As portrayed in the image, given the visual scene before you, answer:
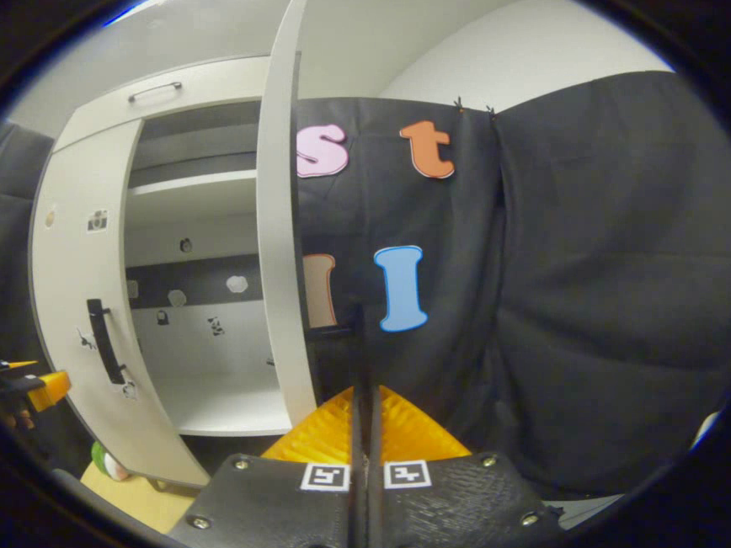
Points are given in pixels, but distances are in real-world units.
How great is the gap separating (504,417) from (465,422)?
0.636 ft

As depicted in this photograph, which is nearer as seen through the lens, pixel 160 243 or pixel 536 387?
pixel 160 243

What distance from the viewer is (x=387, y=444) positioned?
0.280 feet

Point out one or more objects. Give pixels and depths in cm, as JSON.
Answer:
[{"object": "white shelves", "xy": [202, 187], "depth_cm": 32.5}]

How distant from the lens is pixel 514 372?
918 mm

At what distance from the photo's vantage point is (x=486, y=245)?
932 mm

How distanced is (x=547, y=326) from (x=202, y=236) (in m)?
1.101

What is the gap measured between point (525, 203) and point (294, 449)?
3.533 ft

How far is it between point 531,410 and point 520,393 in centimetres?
10.6

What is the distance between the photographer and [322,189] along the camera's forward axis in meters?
0.809

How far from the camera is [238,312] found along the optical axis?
0.586 m

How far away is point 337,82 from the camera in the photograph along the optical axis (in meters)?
1.718

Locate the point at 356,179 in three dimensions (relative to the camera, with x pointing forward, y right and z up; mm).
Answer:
(834, -28, 349)

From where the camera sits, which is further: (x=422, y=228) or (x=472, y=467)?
(x=422, y=228)

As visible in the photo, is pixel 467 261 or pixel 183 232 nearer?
pixel 183 232

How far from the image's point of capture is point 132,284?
0.474 meters

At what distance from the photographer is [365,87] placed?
6.055 ft

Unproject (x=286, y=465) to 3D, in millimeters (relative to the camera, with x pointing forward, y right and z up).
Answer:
(65, -26, -71)
